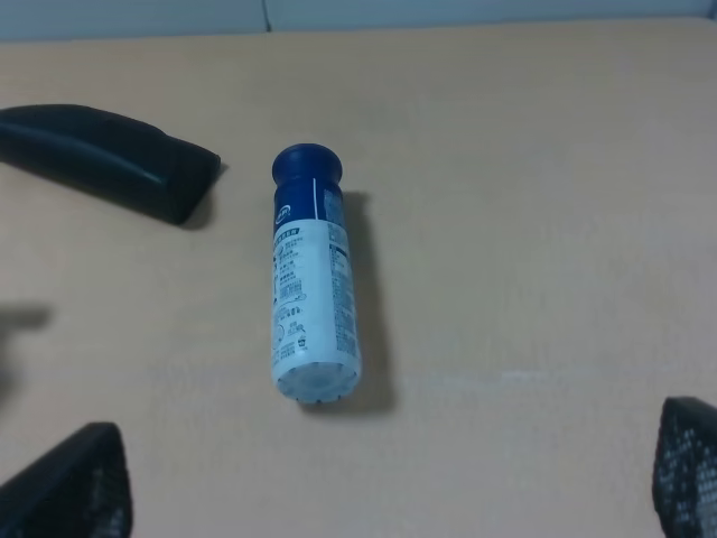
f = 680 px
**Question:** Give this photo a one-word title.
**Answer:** Bottle

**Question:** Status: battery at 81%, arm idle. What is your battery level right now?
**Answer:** 81%

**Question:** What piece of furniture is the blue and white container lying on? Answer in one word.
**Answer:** Table

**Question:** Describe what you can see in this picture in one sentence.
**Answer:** A blue and white bottle lies on a light tan table near a smooth black object, with dark gripper fingers showing at the bottom corners.

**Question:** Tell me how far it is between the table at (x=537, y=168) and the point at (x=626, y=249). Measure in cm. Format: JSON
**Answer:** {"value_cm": 10.1}

